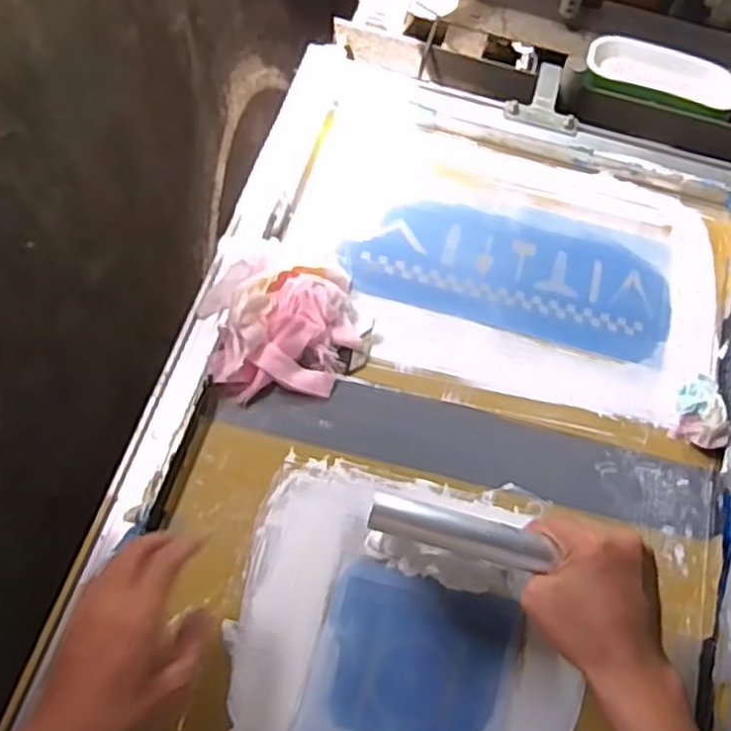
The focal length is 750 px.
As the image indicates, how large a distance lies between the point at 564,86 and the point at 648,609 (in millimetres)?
618

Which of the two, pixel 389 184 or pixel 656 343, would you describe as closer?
pixel 656 343

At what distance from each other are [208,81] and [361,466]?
38.87 inches

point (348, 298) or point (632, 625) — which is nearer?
point (632, 625)

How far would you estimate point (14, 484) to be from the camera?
111.0 centimetres

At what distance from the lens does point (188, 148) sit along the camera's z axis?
134.4cm

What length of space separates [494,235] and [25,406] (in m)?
0.699

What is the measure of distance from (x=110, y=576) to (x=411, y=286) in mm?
398

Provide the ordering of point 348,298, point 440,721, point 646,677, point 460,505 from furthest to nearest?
point 348,298
point 460,505
point 440,721
point 646,677

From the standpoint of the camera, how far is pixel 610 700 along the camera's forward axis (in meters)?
0.438

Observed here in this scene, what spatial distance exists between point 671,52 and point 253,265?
582 millimetres

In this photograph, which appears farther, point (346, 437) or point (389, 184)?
point (389, 184)

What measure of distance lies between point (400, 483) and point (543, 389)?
175mm

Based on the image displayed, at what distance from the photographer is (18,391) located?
3.499 ft

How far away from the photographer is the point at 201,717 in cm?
57.4

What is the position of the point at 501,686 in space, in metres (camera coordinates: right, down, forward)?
(0.107, 0.254, 0.582)

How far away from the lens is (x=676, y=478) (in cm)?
66.5

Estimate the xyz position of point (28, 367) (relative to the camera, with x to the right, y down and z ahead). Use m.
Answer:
(-0.447, 0.004, 1.070)

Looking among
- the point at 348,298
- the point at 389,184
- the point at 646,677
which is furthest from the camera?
the point at 389,184

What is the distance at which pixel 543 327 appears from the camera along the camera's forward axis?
2.422 ft

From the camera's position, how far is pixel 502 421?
2.262ft

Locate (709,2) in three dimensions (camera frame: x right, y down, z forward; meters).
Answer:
(0.428, -0.452, 0.901)

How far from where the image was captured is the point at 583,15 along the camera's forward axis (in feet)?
3.086
